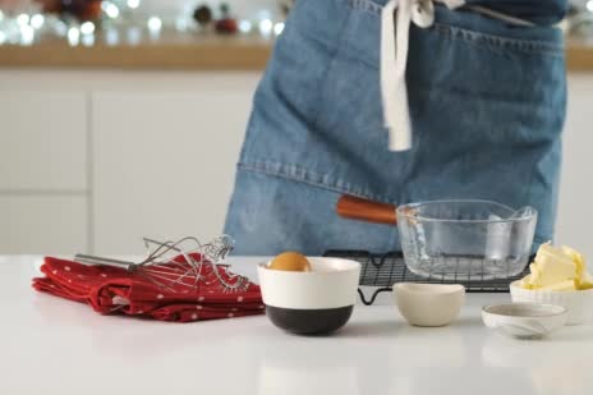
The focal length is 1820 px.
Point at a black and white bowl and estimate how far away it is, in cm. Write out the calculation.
Position in the image: (311, 295)
Edges: (265, 304), (358, 286)
Size in pixels = sqrt((358 - 265)**2 + (304 - 286)**2) = 95 px
Real size ~ 9.5 cm
Distance = focal length * real size / size in pixels = 1820 * 9.5 / 95 = 182.0 cm
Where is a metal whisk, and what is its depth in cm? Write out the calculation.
Position in the image: (180, 263)
Edges: (74, 258), (249, 281)
Size in pixels = sqrt((249 - 74)**2 + (281 - 258)**2) = 177 px
Real size ~ 19.9 cm
Distance = focal length * real size / size in pixels = 1820 * 19.9 / 177 = 204.6 cm
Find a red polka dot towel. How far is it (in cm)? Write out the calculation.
Position in the image: (150, 290)
Edges: (32, 280), (262, 303)
Size in pixels = sqrt((262 - 32)**2 + (303 - 280)**2) = 231 px
Real size ~ 24.6 cm
Distance = focal length * real size / size in pixels = 1820 * 24.6 / 231 = 193.8 cm
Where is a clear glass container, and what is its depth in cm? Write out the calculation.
Position in the image: (465, 239)
Edges: (399, 235), (532, 240)
Size in pixels = sqrt((532 - 399)**2 + (240 - 235)**2) = 133 px
Real size ~ 15.2 cm
Distance = focal length * real size / size in pixels = 1820 * 15.2 / 133 = 208.0 cm
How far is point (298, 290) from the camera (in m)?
1.82
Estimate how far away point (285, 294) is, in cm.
182.7
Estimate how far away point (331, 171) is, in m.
2.52
